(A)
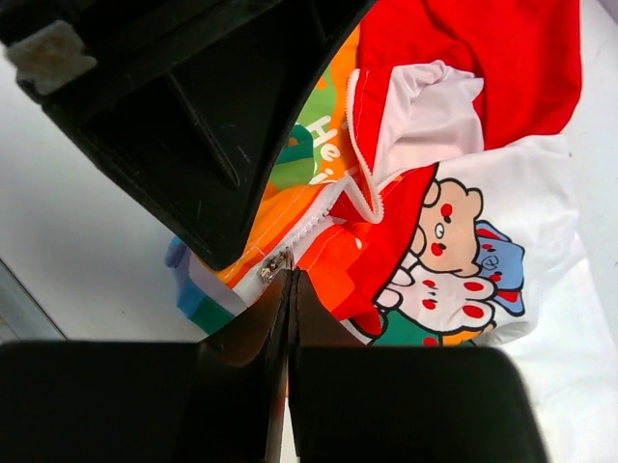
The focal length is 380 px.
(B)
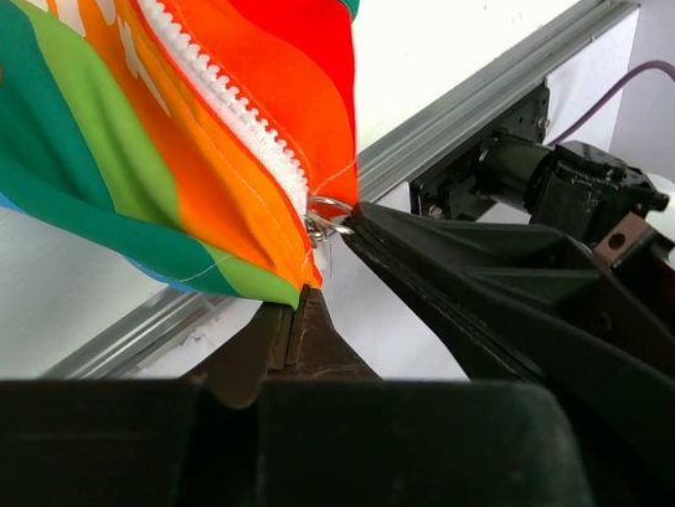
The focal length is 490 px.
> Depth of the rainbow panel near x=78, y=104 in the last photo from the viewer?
0.138 m
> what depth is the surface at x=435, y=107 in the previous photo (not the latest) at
0.359 m
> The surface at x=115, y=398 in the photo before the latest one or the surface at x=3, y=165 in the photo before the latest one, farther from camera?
the surface at x=3, y=165 in the photo before the latest one
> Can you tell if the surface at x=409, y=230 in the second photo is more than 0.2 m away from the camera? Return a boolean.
false
